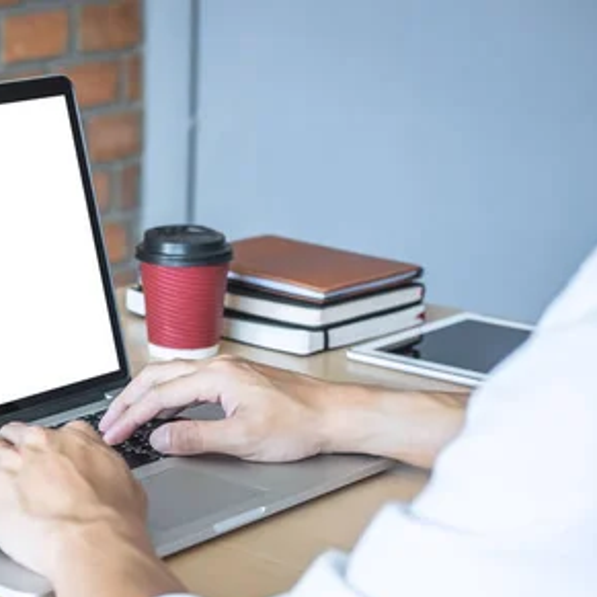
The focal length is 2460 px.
Seen from the camera, the brown notebook at [312, 269] lies at a depth of 2.00 m.
Between the point at [54, 167] and the point at [569, 70], the one that lies farther from the camera is the point at [569, 70].
From where the picture was taken, the point at [378, 308] is about 1.98 m away.
The direct distance between the brown notebook at [312, 269] and the point at [378, 308] works out to 0.06 m.
The point at [399, 421] has a depth from the camera of 1.64 m.
Measured point to point, the point at [569, 70] and the point at [54, 167] are 1.02 m apart.
